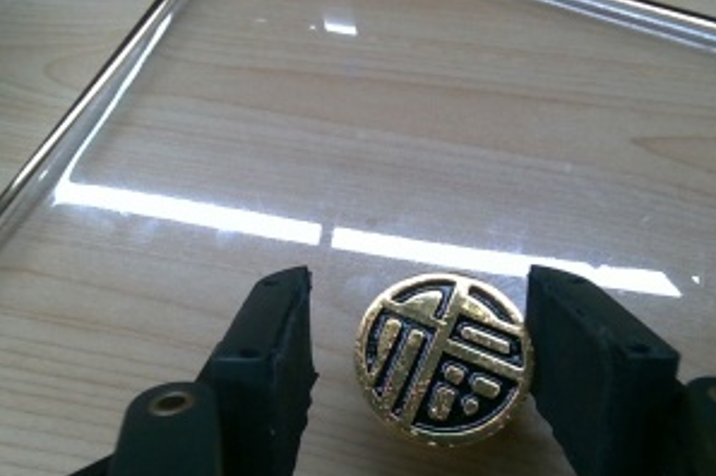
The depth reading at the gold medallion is 3.8 inches.
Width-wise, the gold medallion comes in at 1.1 inches.
